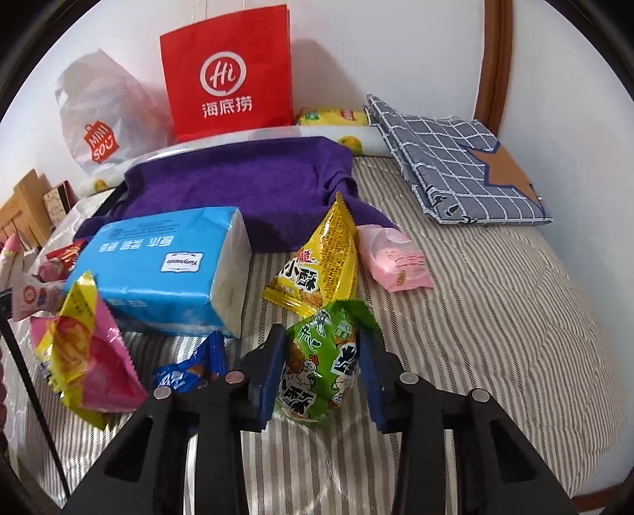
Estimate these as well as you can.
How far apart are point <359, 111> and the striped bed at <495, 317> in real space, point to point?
18.9 in.

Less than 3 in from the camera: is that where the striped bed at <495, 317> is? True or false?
False.

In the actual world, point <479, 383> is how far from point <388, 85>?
22.1 in.

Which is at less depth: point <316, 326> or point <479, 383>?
Point <316, 326>.

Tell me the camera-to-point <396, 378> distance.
3.0 in.

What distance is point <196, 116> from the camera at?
13.0 in.

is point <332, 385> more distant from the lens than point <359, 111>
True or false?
False.

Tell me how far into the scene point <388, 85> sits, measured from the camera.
16.1 in.

